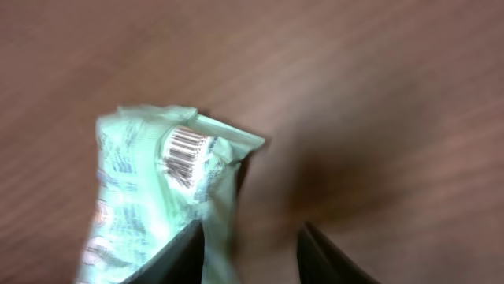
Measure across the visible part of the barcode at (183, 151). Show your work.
Real size ≈ 2.1 cm
Edges: (175, 179), (190, 129)
Size in pixels = √((190 − 175)² + (179 − 129)²) = 52 px
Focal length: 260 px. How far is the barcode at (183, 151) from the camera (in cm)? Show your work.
Distance = focal length × real size / size in pixels = 260 × 2.1 / 52 = 10.5 cm
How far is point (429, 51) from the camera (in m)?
0.111
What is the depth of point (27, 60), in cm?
15.4
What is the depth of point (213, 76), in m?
0.131
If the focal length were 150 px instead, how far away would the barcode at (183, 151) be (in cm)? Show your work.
Distance = focal length × real size / size in pixels = 150 × 2.1 / 52 = 6.1 cm
